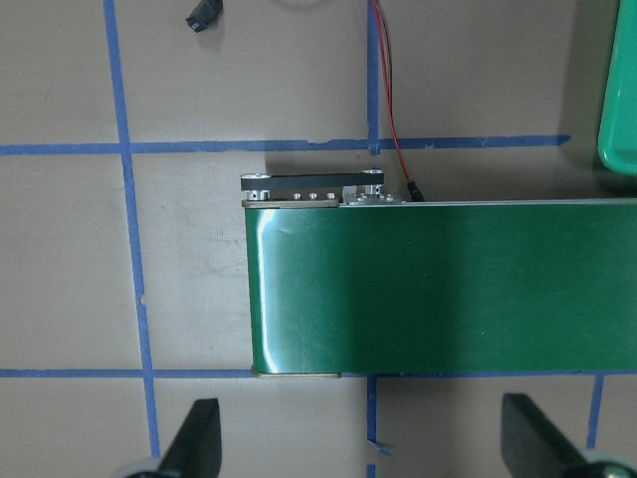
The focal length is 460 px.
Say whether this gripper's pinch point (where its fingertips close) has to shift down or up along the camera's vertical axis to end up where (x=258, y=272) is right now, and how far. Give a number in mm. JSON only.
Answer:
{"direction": "up", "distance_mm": 30}

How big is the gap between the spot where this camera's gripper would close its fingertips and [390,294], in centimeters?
24.1

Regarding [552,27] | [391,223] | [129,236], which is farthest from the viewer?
[129,236]

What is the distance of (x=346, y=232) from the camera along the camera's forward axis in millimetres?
386

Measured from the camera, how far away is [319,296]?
39.8cm

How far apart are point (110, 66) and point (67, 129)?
0.247ft

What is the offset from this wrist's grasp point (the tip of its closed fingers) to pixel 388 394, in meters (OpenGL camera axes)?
(0.060, -0.108, -0.335)

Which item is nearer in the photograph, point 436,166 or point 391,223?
point 391,223

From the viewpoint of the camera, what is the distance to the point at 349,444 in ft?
1.671

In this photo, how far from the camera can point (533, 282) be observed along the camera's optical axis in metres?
0.392

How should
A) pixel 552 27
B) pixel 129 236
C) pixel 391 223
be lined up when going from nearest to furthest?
pixel 391 223
pixel 552 27
pixel 129 236

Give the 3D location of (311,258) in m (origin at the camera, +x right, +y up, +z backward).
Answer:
(-0.009, -0.015, -0.392)

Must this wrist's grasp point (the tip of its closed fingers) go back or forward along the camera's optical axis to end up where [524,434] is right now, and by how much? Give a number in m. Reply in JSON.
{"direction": "back", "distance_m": 0.032}

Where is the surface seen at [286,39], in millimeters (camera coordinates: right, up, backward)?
(-32, 184, -422)

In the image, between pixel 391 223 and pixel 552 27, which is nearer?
pixel 391 223

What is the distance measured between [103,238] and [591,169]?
484 mm

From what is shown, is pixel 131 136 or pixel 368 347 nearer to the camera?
pixel 368 347

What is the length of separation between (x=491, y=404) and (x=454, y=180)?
24.5 cm

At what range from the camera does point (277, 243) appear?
39.0 centimetres

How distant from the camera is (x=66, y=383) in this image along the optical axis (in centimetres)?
50.2

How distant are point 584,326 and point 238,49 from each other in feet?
1.297

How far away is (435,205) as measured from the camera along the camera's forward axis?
0.380 metres

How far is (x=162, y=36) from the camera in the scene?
0.423m

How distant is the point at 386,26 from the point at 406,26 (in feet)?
0.059

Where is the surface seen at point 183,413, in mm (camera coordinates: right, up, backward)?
(-151, -190, -507)

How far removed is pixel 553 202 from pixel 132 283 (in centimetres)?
40.4

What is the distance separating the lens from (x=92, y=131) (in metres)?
0.444
